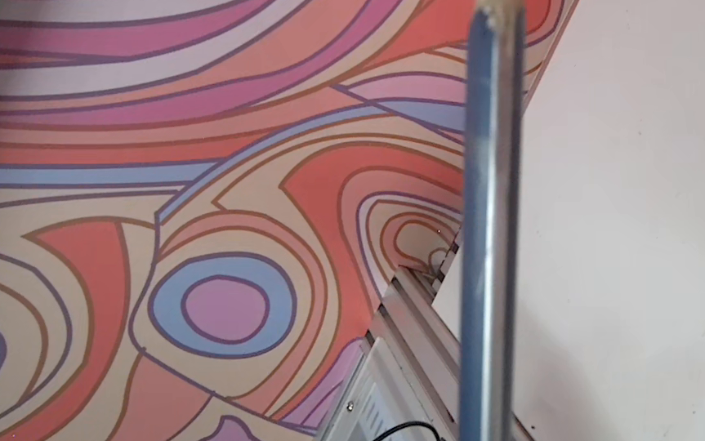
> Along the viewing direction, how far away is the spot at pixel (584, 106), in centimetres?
39.8
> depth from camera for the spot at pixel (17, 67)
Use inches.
17.3
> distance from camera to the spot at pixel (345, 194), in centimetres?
53.1
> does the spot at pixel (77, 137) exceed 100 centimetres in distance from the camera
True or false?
false
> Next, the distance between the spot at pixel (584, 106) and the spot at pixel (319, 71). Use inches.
8.9
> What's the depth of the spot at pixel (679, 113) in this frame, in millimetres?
317
